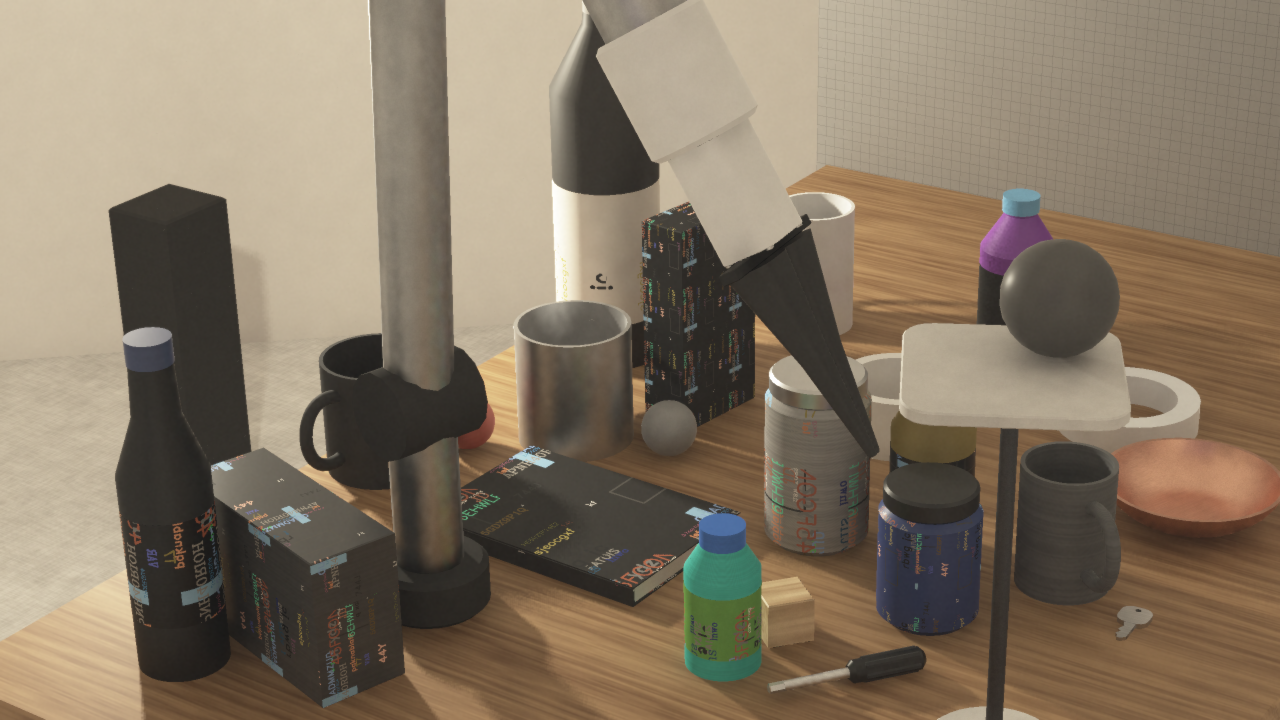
### From the camera's viewpoint, is the bottle located at x=168, y=523 closer in than the ball located at x=669, y=428? Reply YES or NO.
YES

### From the camera's viewpoint, is the mug located at x=574, y=380 closer in than the spot at pixel x=1102, y=429? Reply YES or NO.
NO

### From the camera's viewpoint, is the spot at pixel x=1228, y=391 closer in than the spot at pixel x=726, y=528? Reply YES or NO.
NO

### From the camera's viewpoint, is the spot at pixel x=604, y=430 closer in than the spot at pixel x=373, y=613? Reply YES or NO.
NO

